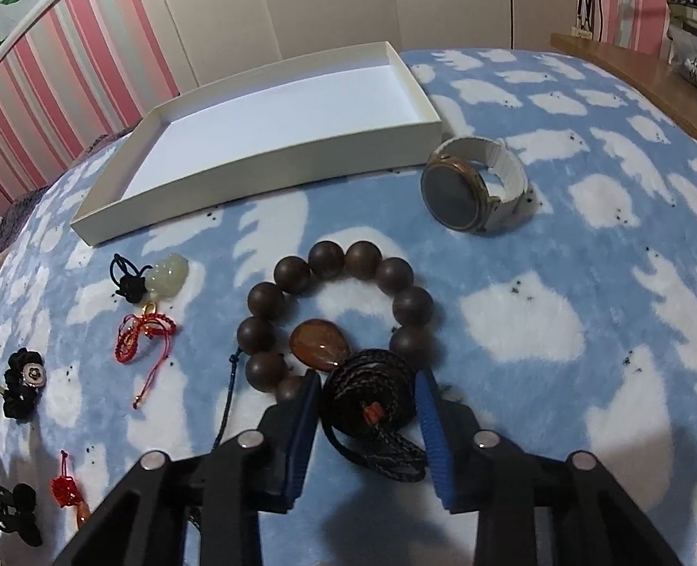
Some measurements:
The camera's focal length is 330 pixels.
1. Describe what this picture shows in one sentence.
A black gripper reaches over a blue and white patterned cloth where a beaded bracelet, a watch, a shallow white box and several small cord ornaments are laid out.
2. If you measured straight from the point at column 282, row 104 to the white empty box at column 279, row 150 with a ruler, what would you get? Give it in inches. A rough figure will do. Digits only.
7
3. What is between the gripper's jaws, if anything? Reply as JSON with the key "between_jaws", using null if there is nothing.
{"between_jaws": "coiled black braided cord"}
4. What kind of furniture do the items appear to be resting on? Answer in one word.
Table
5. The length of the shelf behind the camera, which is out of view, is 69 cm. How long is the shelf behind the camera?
69 cm
